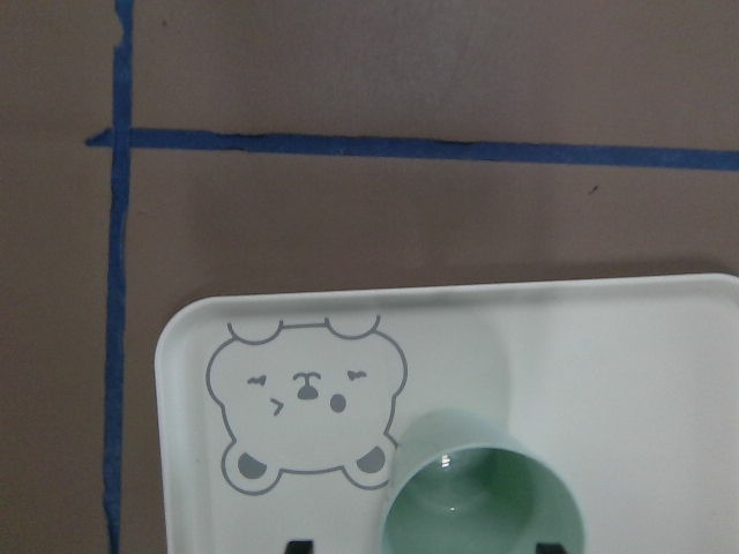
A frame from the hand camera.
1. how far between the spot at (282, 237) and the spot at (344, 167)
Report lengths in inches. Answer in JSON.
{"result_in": 1.9}
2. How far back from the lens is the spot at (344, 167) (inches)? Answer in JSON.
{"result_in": 10.8}
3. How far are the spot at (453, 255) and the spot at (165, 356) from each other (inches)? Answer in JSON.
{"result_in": 6.1}
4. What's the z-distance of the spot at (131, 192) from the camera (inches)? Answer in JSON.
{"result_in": 10.8}
